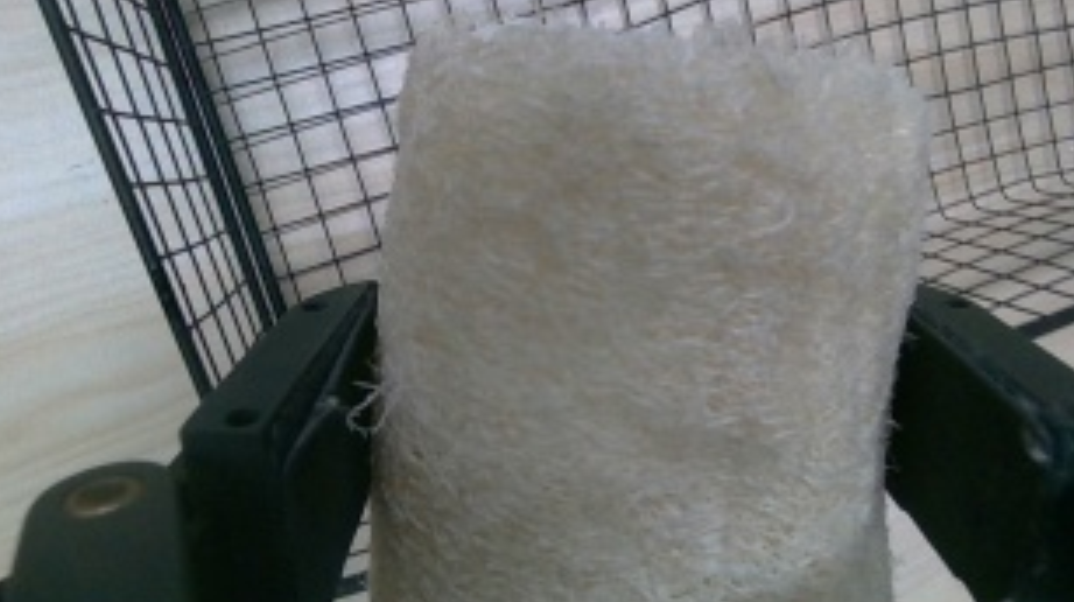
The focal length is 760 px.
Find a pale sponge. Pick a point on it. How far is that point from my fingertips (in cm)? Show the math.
Where the fingertips would meet: pixel (617, 334), depth ≈ 11.4 cm
Pale sponge: pixel (659, 211), depth ≈ 7.0 cm
Forward = object depth − fingertip depth = 7.0 − 11.4 = -4.4 cm
Right of the fingertips ≈ 0.0 cm
Down from the fingertips ≈ -1.4 cm
Total distance = √(forward² + right² + down²) = √((-4.4)² + 0.0² + (-1.4)²) = 4.6 cm
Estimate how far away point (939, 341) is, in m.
0.082
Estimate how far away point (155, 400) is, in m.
0.209
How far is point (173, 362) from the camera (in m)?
0.209
